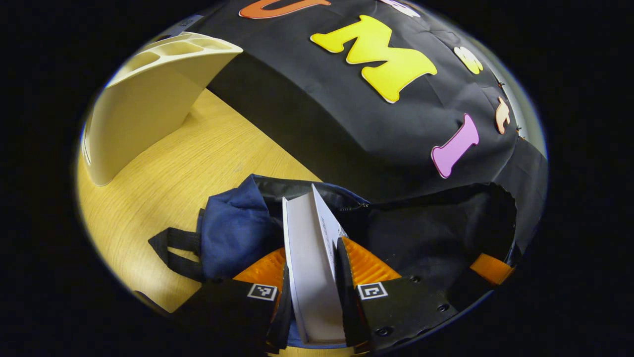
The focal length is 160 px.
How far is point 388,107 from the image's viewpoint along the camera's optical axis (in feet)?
1.249

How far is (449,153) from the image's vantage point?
0.408 meters

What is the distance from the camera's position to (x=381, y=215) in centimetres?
19.7

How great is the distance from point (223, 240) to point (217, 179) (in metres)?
0.121

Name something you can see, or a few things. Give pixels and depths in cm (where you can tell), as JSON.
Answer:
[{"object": "white book", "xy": [309, 248], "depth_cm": 11.2}, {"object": "blue schoolbag", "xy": [235, 231], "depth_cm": 14.7}, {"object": "cream bookshelf", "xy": [148, 104]}, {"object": "wooden table", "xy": [188, 163], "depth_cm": 17.6}]

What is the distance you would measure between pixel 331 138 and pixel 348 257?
1.265 feet

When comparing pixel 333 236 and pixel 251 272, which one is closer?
pixel 251 272

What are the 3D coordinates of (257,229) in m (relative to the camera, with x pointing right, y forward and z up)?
(-0.069, 0.167, -0.066)

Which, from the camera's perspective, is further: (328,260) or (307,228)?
(307,228)

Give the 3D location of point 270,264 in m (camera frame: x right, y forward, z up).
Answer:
(-0.035, 0.099, -0.071)

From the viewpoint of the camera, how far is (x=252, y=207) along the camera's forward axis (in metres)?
0.175

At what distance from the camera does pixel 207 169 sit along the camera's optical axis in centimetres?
20.3

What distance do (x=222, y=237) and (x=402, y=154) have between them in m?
0.514

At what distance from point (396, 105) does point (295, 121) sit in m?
0.306

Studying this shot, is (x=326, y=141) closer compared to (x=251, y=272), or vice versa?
(x=251, y=272)

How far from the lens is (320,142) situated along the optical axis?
44.3 centimetres

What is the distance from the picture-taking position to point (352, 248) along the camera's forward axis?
12.4 cm

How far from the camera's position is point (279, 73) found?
32.3cm
